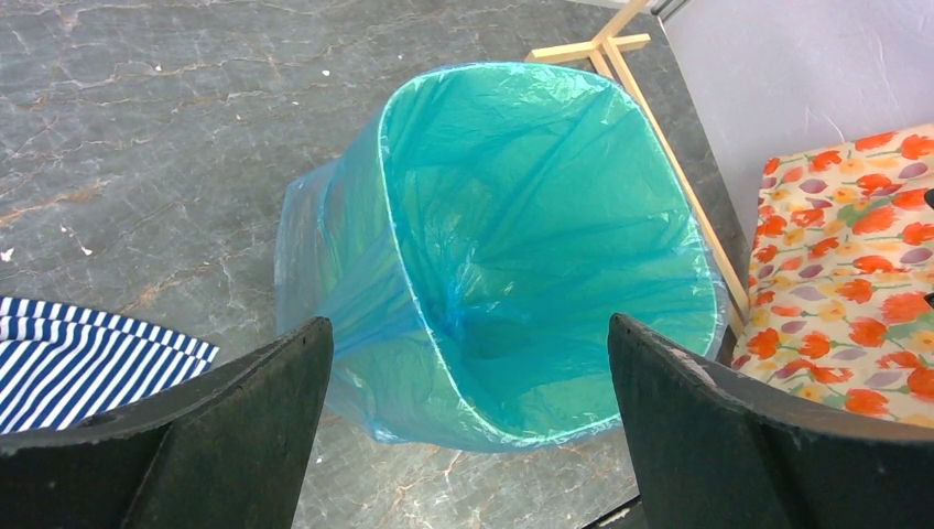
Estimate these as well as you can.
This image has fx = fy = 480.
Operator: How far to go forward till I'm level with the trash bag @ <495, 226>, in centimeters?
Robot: 23.5cm
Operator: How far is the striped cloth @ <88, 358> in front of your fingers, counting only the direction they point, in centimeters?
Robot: 9.5cm
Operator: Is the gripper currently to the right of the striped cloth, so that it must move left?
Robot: yes
